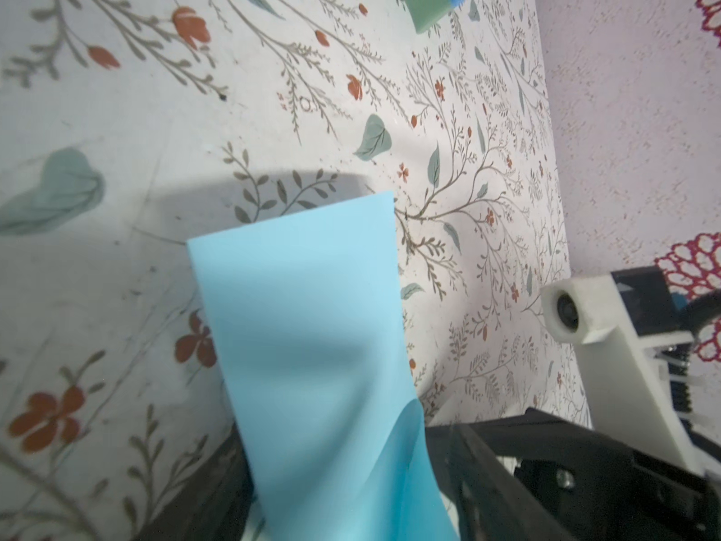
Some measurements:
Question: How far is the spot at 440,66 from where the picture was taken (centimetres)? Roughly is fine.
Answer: About 22 cm from the camera.

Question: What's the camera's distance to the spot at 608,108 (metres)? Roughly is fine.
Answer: I'd estimate 0.48 m.

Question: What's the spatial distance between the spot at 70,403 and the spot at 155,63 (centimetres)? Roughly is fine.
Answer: Best guess: 9 cm.

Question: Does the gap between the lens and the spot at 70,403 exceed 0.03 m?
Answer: Yes.

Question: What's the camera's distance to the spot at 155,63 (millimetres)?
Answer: Around 88 mm.

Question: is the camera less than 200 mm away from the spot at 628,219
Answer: No.

